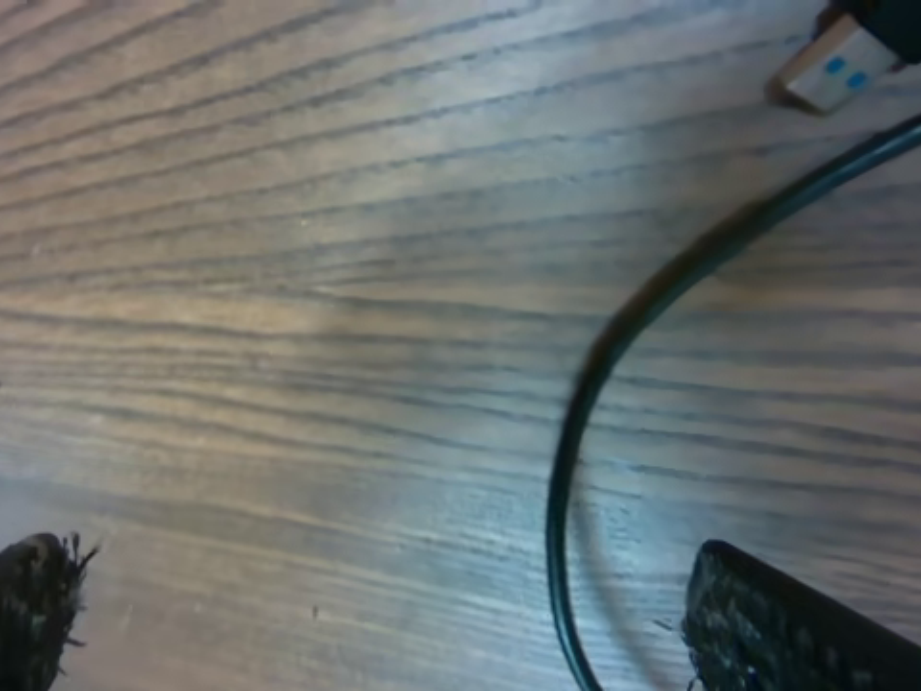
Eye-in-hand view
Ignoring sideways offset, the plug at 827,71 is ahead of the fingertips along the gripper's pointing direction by 3.7 cm.
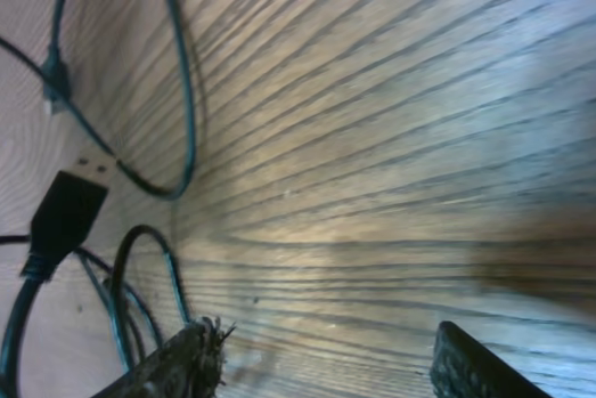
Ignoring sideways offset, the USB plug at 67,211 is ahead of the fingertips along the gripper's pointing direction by 3.4 cm.
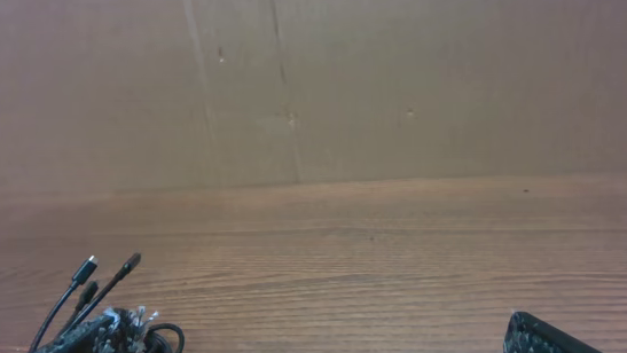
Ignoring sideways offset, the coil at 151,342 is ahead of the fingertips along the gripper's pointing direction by 17.2 cm.
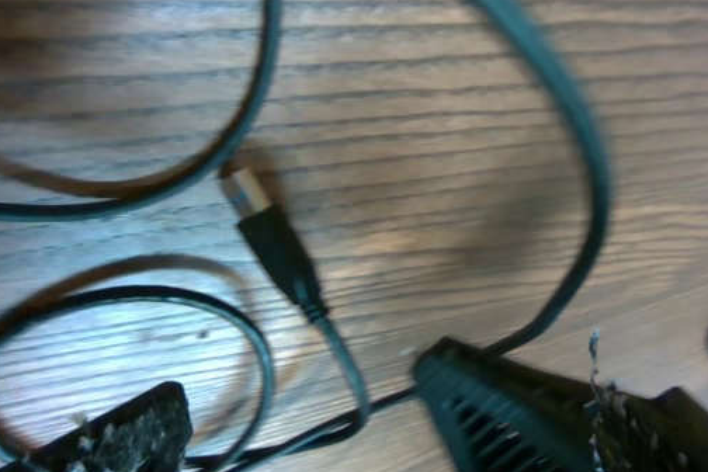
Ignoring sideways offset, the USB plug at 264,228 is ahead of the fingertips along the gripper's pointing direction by 5.4 cm.
